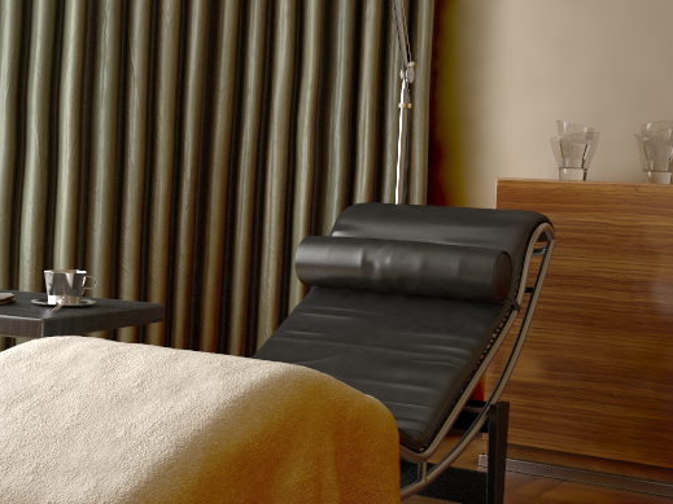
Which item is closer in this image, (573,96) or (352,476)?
(352,476)

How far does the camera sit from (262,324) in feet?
12.6

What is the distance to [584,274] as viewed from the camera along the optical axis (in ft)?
11.0

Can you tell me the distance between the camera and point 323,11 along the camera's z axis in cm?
385

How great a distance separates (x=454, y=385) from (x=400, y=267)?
1.26 feet

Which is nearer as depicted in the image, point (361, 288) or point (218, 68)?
point (361, 288)

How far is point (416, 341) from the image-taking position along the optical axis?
107 inches

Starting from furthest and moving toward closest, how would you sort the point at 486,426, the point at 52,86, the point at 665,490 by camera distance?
the point at 52,86 > the point at 665,490 > the point at 486,426

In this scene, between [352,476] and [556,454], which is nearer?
[352,476]

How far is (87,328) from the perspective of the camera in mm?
2582

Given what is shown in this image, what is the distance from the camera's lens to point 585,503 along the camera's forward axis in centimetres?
315

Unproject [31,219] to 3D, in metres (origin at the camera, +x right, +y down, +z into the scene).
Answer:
(-0.93, -0.10, 3.55)

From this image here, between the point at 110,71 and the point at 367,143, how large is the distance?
860mm

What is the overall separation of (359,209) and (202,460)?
151 centimetres

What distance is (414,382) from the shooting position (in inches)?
102

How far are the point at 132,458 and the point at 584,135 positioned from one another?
217cm

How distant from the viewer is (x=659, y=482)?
328 centimetres

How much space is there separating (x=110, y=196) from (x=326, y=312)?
1013mm

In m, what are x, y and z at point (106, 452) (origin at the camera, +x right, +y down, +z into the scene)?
(-0.34, 0.29, 1.72)

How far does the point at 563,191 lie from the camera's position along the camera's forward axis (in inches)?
134

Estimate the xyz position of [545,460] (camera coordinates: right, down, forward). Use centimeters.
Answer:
(63, 63, 347)

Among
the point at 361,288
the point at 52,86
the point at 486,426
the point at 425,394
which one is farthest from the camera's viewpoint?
the point at 52,86

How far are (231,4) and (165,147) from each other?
1.68 ft
